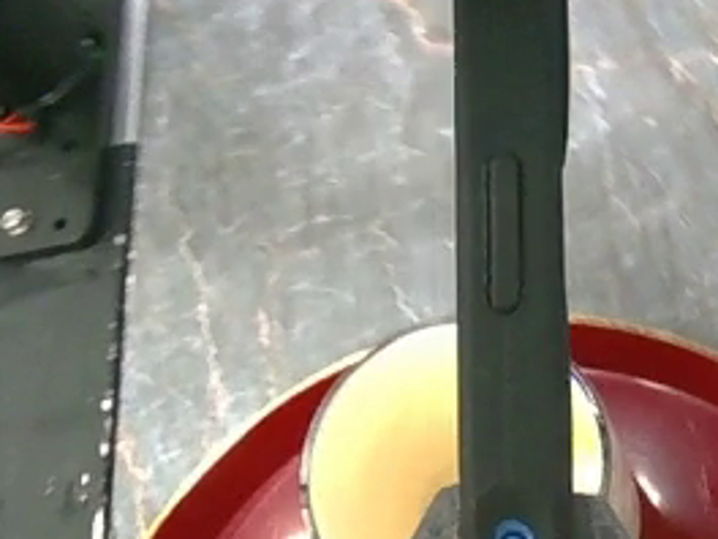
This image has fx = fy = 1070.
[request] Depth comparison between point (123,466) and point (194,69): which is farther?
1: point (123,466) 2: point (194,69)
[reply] 2
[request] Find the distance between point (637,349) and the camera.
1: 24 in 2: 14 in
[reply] 2
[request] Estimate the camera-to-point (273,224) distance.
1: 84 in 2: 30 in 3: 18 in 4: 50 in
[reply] 3
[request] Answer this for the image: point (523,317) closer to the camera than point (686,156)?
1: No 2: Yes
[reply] 2
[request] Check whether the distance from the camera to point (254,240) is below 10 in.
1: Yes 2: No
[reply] 2
